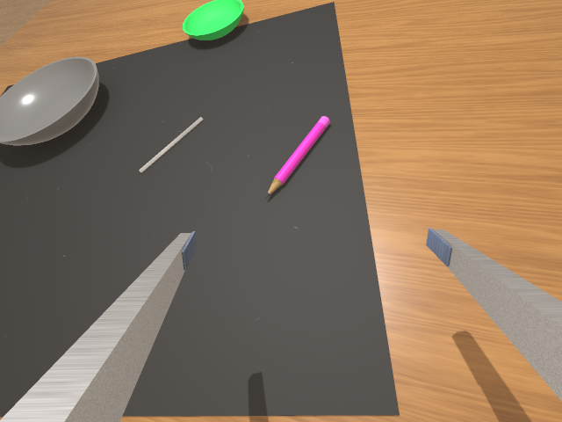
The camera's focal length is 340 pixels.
Question for the scene: gripper goes 84 mm ahead in its facing direction — is the pen near (299,154) still beyond it? Yes or no? -> Yes
Question for the scene: gripper goes 490 mm ahead in its facing direction — is the bowl near (48,101) still beyond it? Yes or no? -> No
Question for the scene: gripper goes 180 mm ahead in its facing direction — is the bowl near (213,19) still beyond it? Yes or no? -> Yes
